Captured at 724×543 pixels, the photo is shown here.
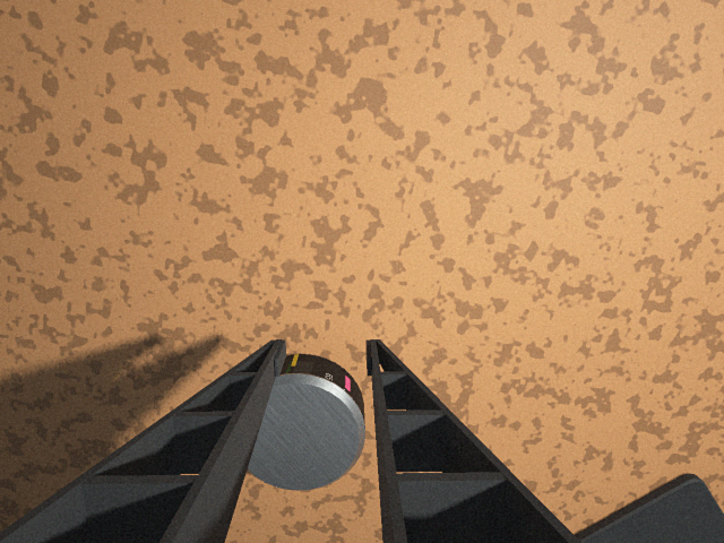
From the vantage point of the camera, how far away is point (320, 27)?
22.2cm

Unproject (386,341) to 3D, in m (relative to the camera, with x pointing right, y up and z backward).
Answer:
(0.016, -0.047, -0.271)

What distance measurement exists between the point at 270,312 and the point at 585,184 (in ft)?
0.70

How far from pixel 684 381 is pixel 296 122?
0.32 meters

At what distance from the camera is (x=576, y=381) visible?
28.2cm

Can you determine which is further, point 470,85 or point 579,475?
point 579,475

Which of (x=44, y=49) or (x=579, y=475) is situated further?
(x=579, y=475)

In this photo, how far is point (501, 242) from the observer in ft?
0.84

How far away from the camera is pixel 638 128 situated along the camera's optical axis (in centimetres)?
24.0

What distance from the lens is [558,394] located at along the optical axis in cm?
28.5

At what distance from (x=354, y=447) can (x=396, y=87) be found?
218mm

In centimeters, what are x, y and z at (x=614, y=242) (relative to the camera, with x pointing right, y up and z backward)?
(16.2, 1.8, -25.7)

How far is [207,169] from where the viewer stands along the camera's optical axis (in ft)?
0.79

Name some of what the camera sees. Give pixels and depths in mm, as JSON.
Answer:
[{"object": "can", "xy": [309, 425], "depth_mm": 246}]

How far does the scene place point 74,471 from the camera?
0.29m

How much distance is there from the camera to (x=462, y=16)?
0.730 ft

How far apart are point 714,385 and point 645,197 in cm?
15.1

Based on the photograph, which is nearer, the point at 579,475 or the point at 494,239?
the point at 494,239
